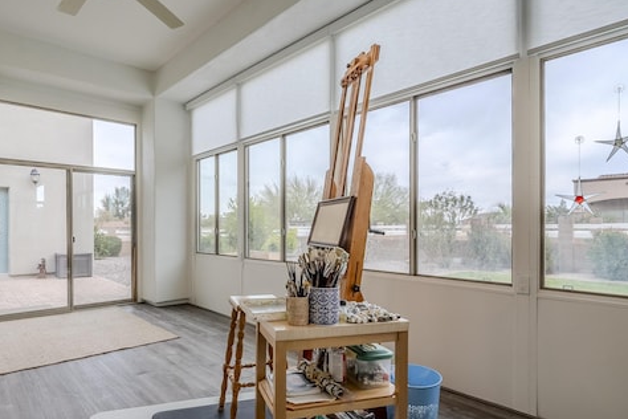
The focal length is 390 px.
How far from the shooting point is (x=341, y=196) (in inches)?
101

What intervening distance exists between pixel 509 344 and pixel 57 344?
13.9ft

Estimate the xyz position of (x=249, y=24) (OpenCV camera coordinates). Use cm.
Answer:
(-67, -191, 413)

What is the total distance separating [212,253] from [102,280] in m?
1.77

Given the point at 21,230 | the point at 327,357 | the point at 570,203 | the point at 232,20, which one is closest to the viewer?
the point at 327,357

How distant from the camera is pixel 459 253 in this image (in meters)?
3.04

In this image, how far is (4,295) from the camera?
197 inches

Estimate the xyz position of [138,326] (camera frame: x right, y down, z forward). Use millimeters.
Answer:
(-2173, 1451, 4710)

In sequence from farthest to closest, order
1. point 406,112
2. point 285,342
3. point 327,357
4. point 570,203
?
point 406,112 → point 570,203 → point 327,357 → point 285,342

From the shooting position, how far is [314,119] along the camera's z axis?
4.22 m

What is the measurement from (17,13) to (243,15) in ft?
8.28

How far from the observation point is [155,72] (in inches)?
235

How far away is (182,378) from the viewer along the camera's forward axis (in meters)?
3.14

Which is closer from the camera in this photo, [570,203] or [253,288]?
[570,203]

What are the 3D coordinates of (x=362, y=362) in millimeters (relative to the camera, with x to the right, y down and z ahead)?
(236, 758, 1936)

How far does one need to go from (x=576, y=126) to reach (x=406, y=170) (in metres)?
1.23

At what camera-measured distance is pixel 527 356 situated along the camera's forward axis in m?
2.57

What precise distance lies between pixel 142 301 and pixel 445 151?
524 centimetres

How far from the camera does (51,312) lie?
530 cm

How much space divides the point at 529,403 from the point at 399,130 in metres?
2.24

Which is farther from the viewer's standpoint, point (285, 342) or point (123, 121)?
point (123, 121)

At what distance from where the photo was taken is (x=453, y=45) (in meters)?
3.07

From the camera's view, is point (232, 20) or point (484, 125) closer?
point (484, 125)
